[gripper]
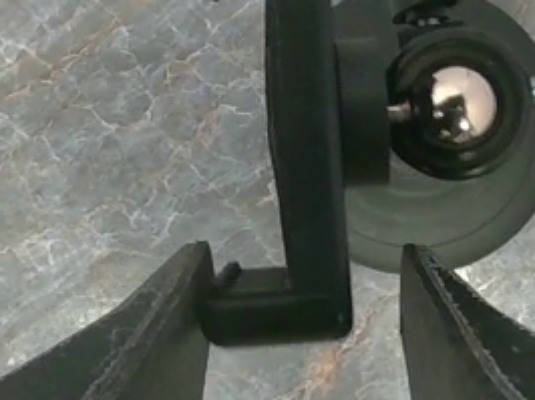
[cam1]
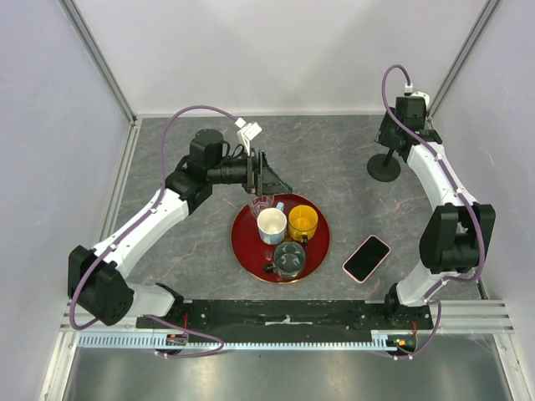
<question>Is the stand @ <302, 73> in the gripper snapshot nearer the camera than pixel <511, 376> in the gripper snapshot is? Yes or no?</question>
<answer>no</answer>
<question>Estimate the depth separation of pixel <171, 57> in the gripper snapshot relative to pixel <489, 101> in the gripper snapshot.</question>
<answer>187 mm</answer>
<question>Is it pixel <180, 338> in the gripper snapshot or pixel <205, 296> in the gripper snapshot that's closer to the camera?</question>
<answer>pixel <180, 338> in the gripper snapshot</answer>
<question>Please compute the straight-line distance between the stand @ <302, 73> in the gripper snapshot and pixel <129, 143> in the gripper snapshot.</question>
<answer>210 mm</answer>
